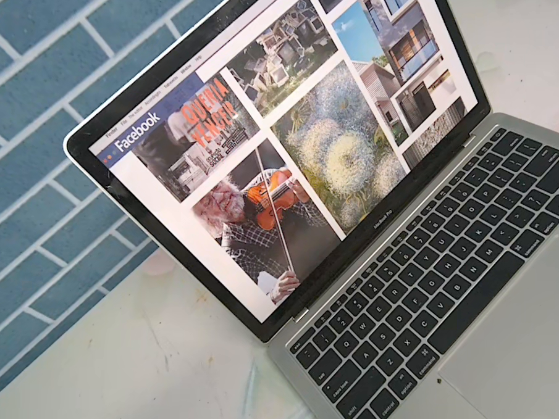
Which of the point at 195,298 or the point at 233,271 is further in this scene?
the point at 195,298

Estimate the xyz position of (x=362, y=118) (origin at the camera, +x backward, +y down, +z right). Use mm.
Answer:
(-341, -68, 70)

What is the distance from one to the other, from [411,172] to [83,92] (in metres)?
0.318

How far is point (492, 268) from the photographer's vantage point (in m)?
0.300

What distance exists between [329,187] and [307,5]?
0.125m

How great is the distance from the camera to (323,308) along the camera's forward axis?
35.6 centimetres

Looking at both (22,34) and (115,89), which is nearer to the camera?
(22,34)

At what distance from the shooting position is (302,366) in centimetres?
33.5

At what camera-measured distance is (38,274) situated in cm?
49.7

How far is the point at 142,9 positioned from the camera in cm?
43.3

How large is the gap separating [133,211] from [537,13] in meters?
0.470

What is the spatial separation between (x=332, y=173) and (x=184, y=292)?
0.728ft

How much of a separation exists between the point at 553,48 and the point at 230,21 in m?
0.339

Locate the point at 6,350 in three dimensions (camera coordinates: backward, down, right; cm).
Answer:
(-51.8, 15.3, -30.3)

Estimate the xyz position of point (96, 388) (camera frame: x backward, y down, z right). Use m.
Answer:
(-0.448, 0.174, -0.183)

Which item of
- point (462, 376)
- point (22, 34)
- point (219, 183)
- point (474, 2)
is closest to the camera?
point (462, 376)

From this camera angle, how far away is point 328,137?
1.104ft

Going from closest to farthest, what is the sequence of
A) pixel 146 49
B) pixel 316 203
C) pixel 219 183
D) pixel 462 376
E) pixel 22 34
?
pixel 462 376
pixel 219 183
pixel 316 203
pixel 22 34
pixel 146 49

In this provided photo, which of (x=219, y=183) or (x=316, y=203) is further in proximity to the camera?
(x=316, y=203)

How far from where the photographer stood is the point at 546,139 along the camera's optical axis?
0.345m

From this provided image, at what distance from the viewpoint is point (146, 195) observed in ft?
1.013

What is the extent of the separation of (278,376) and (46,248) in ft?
0.970

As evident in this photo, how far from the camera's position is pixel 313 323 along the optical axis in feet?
1.158
